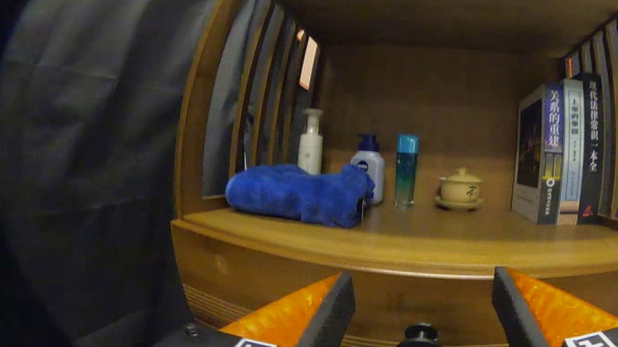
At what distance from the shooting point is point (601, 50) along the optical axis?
0.276 meters

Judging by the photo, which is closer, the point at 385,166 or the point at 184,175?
the point at 184,175

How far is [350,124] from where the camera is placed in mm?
637

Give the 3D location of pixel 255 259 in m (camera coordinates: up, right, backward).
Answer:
(-0.095, -0.059, -0.286)

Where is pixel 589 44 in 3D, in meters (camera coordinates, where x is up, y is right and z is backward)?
(0.282, 0.483, -0.317)

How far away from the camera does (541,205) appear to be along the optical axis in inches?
13.64

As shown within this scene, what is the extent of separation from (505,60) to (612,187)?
15.52 inches

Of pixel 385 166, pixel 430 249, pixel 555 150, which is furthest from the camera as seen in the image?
pixel 385 166

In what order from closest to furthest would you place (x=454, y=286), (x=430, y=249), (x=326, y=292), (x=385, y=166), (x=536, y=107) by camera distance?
1. (x=326, y=292)
2. (x=454, y=286)
3. (x=430, y=249)
4. (x=536, y=107)
5. (x=385, y=166)

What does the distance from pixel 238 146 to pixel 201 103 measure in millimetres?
109

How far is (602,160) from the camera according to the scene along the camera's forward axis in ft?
0.959

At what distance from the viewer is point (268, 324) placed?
10.6 cm

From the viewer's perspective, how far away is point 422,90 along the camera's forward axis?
57.5 cm

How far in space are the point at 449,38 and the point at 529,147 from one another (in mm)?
302

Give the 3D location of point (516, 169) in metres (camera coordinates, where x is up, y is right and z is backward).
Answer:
(0.004, 0.401, -0.487)

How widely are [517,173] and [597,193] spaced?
18.5 cm

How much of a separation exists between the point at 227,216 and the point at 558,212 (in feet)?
1.548

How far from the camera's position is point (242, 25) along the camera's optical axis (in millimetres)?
1231

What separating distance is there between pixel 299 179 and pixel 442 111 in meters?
0.369

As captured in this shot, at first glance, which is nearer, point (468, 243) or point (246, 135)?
point (468, 243)

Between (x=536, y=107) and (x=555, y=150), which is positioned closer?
(x=555, y=150)

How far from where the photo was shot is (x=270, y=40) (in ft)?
1.527

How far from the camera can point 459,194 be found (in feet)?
1.562
